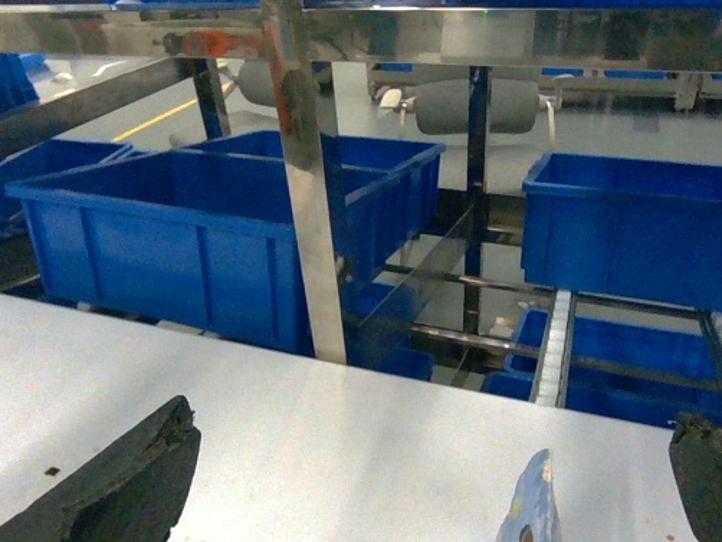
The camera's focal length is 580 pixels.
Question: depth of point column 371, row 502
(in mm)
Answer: approximately 472 mm

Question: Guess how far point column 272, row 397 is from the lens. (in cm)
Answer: approximately 58.3 cm

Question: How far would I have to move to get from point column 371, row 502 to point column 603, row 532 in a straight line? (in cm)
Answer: approximately 18.1 cm

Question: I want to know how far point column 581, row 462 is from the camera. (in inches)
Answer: approximately 19.0 in

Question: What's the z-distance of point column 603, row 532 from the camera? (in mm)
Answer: approximately 426 mm

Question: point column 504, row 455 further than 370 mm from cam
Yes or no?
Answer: yes

